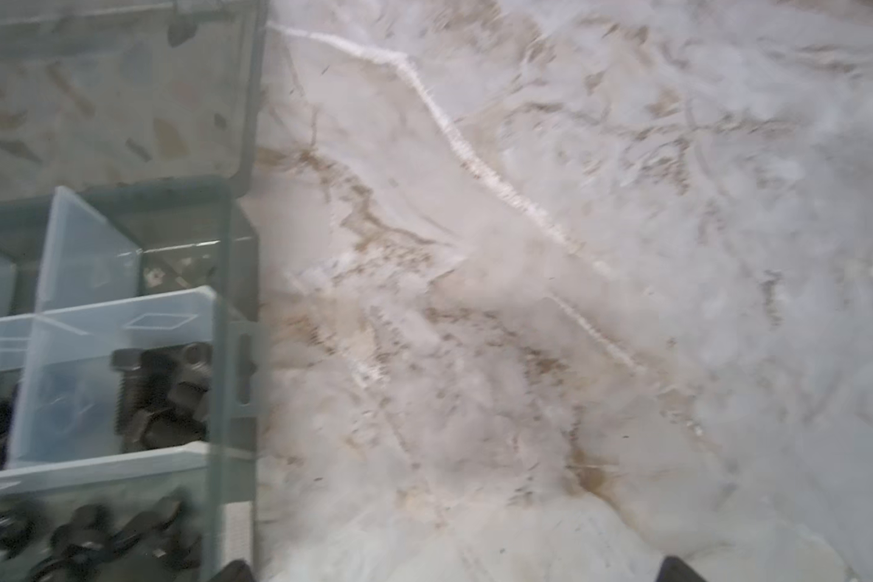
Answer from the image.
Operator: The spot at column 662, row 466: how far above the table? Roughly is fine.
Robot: 0 mm
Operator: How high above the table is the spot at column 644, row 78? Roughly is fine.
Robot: 0 mm
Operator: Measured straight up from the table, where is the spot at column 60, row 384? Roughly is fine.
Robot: 35 mm
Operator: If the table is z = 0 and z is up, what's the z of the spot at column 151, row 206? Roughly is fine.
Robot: 36 mm
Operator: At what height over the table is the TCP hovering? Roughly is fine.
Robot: 117 mm
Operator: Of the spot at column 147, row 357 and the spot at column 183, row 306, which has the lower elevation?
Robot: the spot at column 147, row 357
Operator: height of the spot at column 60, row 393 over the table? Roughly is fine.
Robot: 34 mm
